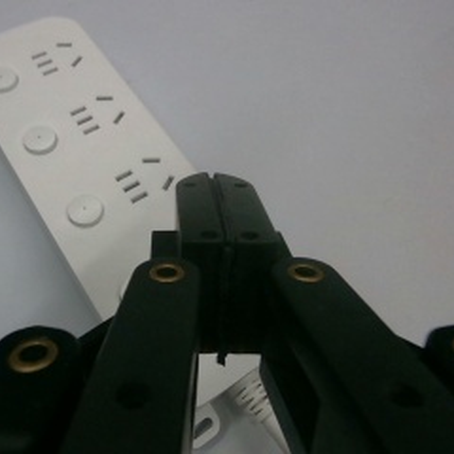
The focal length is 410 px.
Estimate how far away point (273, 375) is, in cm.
7.9
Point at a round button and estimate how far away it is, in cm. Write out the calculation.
Location: (86, 209)
Edges: (73, 223), (97, 199)
Span in the image = √((97 − 73)² + (223 − 199)²) = 34 px
True span ≈ 1.4 cm
Depth = focal length × true span ÷ span in the image = 410 × 1.4 ÷ 34 = 16.9 cm
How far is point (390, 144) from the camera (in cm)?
23.7
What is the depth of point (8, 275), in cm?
18.9
